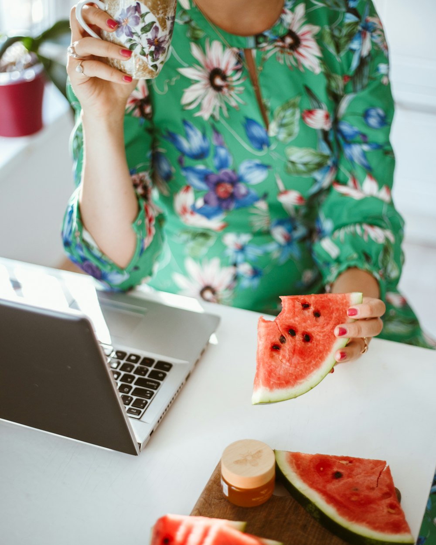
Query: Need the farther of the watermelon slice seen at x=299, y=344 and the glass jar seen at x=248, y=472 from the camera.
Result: Of the watermelon slice seen at x=299, y=344 and the glass jar seen at x=248, y=472, the camera is farther from the watermelon slice.
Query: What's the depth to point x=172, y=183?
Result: The z-distance from the camera to point x=172, y=183 is 1.52 m.
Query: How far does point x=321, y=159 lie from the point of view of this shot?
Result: From the viewpoint of this photo, point x=321, y=159 is 1.46 m away.
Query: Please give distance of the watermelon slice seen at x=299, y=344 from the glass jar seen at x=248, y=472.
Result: The distance of the watermelon slice seen at x=299, y=344 from the glass jar seen at x=248, y=472 is about 0.22 m.
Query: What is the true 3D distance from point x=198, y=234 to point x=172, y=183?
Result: A string stretched from point x=198, y=234 to point x=172, y=183 would measure 0.10 m.
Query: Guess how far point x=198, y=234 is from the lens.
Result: Point x=198, y=234 is at a depth of 1.55 m.
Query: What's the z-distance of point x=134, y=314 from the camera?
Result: In camera coordinates, point x=134, y=314 has a depth of 1.35 m.
